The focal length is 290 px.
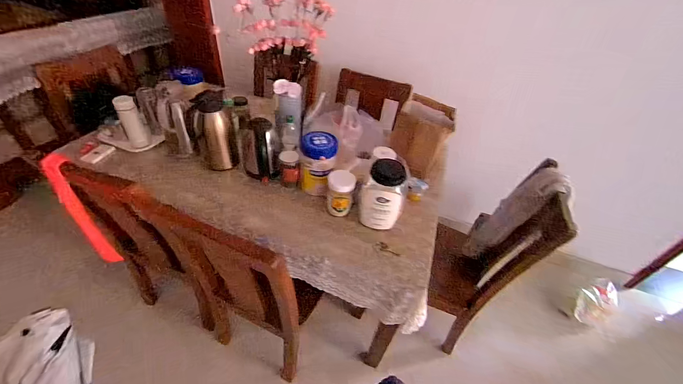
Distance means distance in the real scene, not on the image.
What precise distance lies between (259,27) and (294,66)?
0.19 m

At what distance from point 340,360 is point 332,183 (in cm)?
92.6

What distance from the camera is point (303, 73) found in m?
1.20

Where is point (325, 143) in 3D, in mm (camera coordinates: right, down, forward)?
(-56, -164, 1003)

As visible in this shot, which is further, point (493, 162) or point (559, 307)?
point (559, 307)

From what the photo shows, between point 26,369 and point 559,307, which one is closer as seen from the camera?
point 26,369

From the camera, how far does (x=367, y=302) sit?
0.96 meters

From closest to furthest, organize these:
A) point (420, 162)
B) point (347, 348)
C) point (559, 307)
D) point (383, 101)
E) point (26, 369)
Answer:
point (26, 369)
point (420, 162)
point (383, 101)
point (347, 348)
point (559, 307)

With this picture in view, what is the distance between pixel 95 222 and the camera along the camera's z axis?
959 mm

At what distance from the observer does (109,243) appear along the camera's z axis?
39.63 inches

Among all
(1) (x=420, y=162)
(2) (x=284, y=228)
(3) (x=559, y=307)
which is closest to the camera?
(2) (x=284, y=228)

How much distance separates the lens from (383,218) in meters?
0.96

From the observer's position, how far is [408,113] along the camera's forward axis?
1.16 metres

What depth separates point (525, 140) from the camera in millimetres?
1151

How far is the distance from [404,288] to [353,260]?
0.586 ft

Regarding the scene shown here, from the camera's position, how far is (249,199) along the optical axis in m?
1.09

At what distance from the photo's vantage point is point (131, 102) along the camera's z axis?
44.62 inches

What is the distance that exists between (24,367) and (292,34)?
3.760 feet

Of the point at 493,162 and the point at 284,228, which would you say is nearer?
the point at 284,228

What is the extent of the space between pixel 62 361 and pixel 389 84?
1223 millimetres

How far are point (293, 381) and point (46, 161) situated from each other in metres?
1.18

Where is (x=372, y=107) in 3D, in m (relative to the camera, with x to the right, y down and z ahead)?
(0.140, -0.378, 1.324)

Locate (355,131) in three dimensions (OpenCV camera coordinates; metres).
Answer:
(0.053, -0.222, 1.078)
